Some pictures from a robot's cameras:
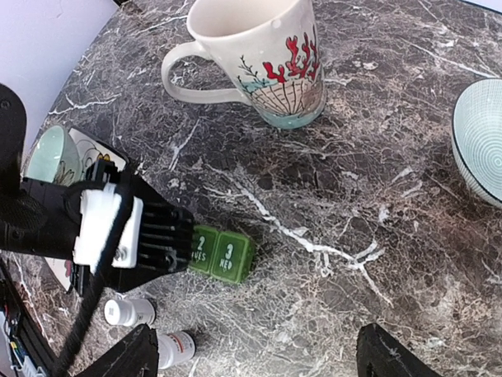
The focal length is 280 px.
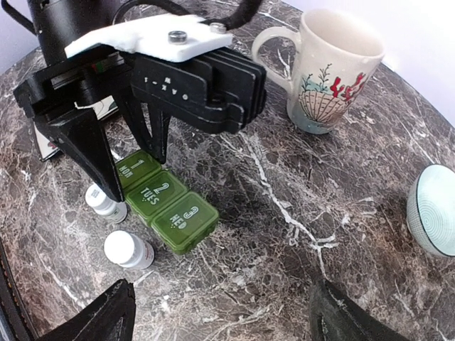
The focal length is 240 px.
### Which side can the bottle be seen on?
left

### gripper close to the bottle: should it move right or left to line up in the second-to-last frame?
left

